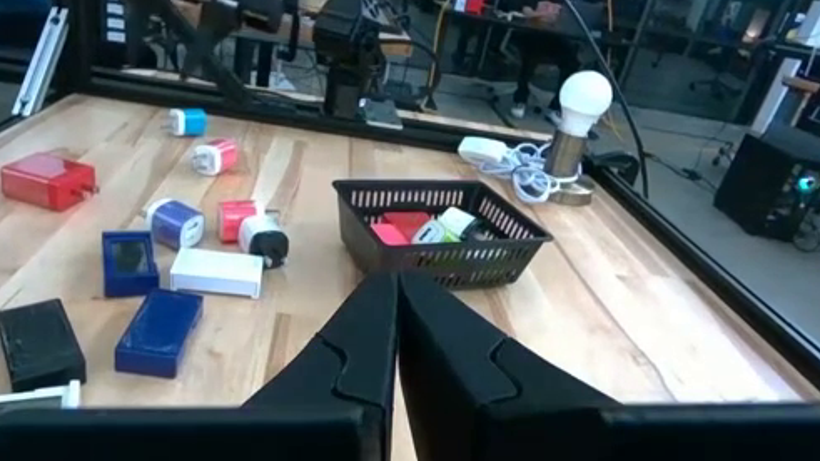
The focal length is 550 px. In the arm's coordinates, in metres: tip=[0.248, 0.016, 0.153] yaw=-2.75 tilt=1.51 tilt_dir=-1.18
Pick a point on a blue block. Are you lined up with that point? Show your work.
Blue block: pixel (151, 343)
Spot straight below the gripper: below the picture
Gap right in the picture ≈ -0.110 m
Gap up in the picture ≈ 0.157 m
Picture right, in the arm's axes = (cos(yaw), sin(yaw)) = (cos(-2.75), sin(-2.75)) = (-0.924, -0.382)
Picture up, in the arm's axes = (-sin(yaw), cos(yaw)) = (0.382, -0.924)
Move = gap right × picture right + gap up × picture up = -0.110 × (-0.924, -0.382) + 0.157 × (0.382, -0.924) = (0.162, -0.103) m
New position = tip + move = (0.248, 0.016) + (0.162, -0.103) = (0.410, -0.087) m
Distance to move = √(0.162² + (-0.103)²) = 0.192 m
Lined up (within 0.02 m)? 0.192 ≥ 0.02, so no
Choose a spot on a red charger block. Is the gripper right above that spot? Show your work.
Red charger block: pixel (47, 181)
Spot straight below the gripper: below the picture
Gap right in the picture ≈ -0.247 m
Gap up in the picture ≈ 0.315 m
Picture right, in the arm's axes = (cos(yaw), sin(yaw)) = (cos(-2.75), sin(-2.75)) = (-0.924, -0.382)
Picture up, in the arm's axes = (-sin(yaw), cos(yaw)) = (0.382, -0.924)
Move = gap right × picture right + gap up × picture up = -0.247 × (-0.924, -0.382) + 0.315 × (0.382, -0.924) = (0.349, -0.197) m
New position = tip + move = (0.248, 0.016) + (0.349, -0.197) = (0.597, -0.181) m
Distance to move = √(0.349² + (-0.197)²) = 0.401 m
Lined up (within 0.02 m)? 0.401 ≥ 0.02, so no
